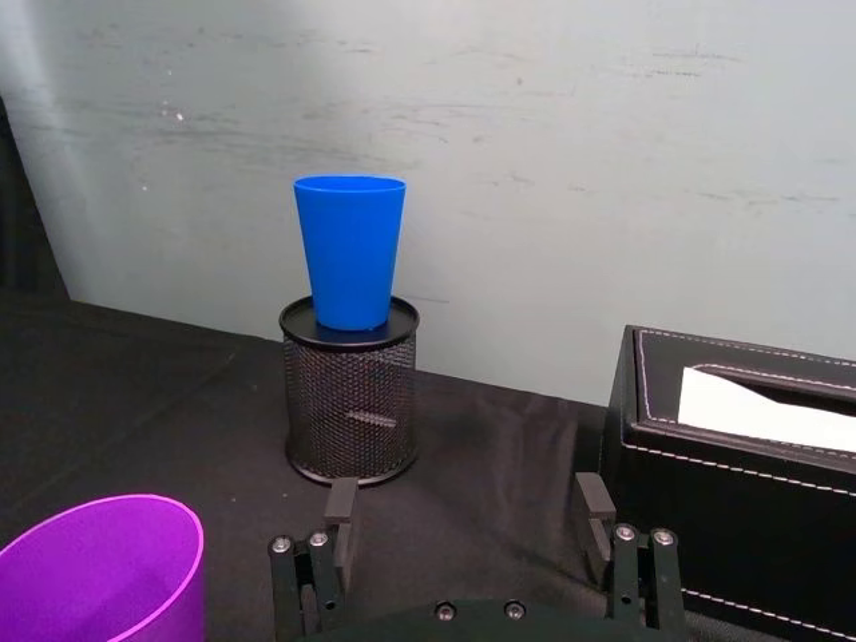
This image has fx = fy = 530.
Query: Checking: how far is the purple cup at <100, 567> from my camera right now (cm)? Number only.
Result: 18.8
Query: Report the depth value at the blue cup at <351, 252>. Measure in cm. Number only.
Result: 28.0
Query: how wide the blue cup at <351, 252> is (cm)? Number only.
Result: 5.2
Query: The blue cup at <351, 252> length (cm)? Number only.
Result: 9.6
